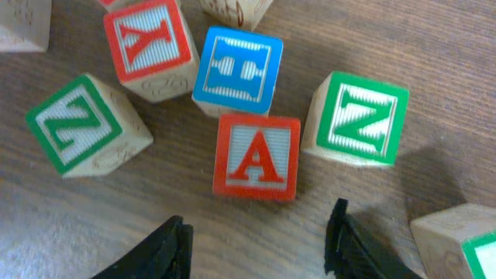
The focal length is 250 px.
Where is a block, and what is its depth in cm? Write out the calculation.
Position in the image: (87, 126)
Edges: (48, 155), (128, 101)
Span in the image = √((128 − 48)² + (155 − 101)²) = 97 px
Real span ≈ 3.8 cm
Distance from the camera = focal length × real span / span in the image = 250 × 3.8 / 97 = 9.8 cm
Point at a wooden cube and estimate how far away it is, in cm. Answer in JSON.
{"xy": [455, 232], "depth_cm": 9.5}
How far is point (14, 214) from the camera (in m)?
0.123
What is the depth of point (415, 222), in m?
0.114
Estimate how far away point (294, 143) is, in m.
0.090
